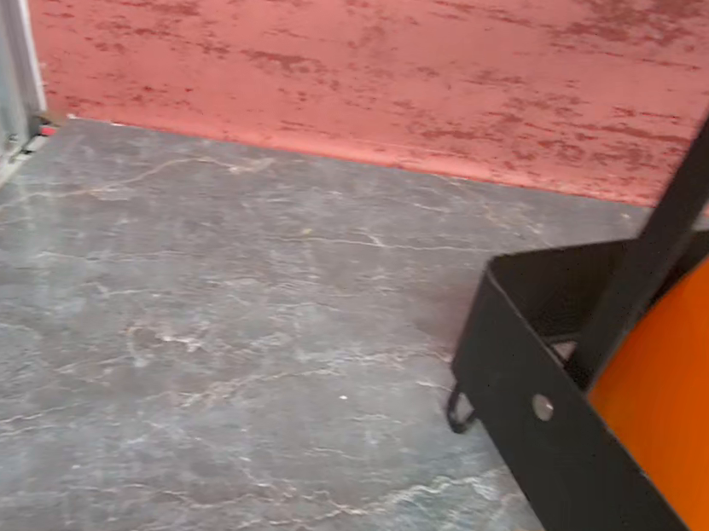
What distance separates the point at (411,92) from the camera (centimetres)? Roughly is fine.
44 centimetres

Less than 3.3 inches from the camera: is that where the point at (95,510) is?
No

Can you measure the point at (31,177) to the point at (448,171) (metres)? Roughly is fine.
0.30 metres

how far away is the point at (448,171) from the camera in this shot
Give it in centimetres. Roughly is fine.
47 centimetres

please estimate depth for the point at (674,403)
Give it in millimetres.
203 millimetres

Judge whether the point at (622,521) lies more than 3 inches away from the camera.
Yes

